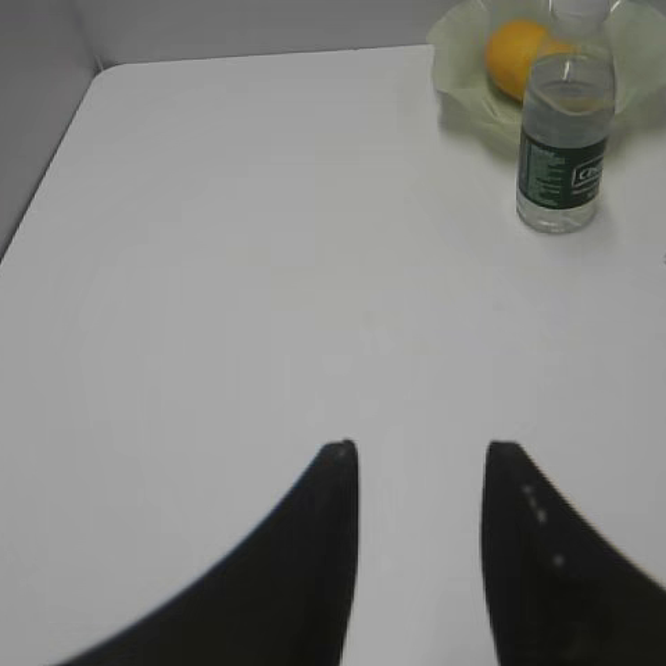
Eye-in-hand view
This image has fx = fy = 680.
Is it a move to the right to line the TCP up with the bottle at <566, 138>? Answer yes or no. yes
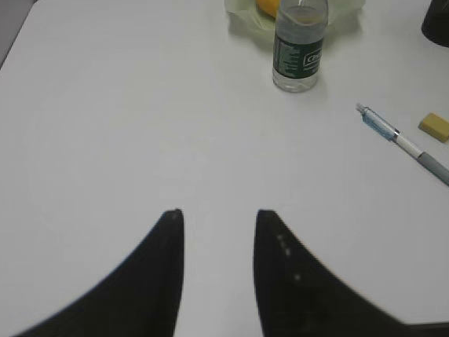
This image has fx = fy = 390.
Is it a move to the right to line the TCP up with the eraser? Answer yes or no. yes
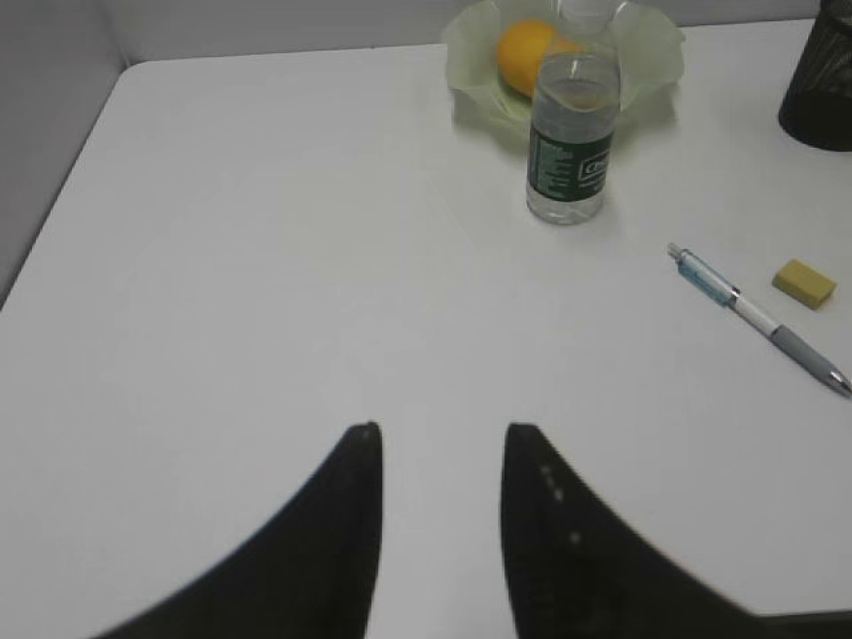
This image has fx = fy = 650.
Is it a move to the right to line the TCP up with the bottle at <570, 147>? Answer yes or no. yes
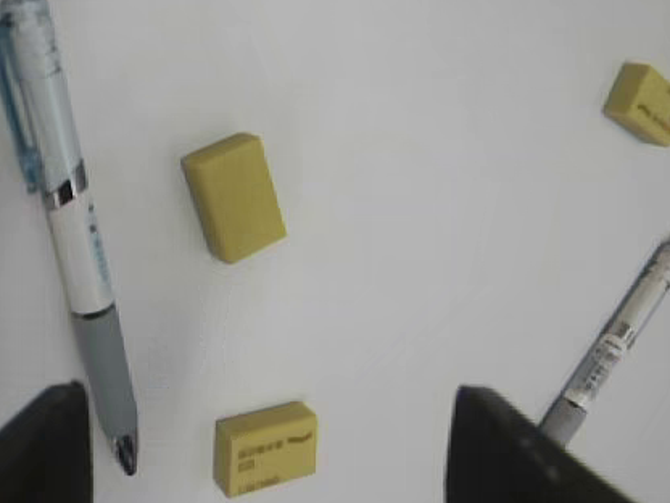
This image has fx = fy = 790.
Is it a move to the right to line the TCP up with the slim pen? Answer yes or no. no
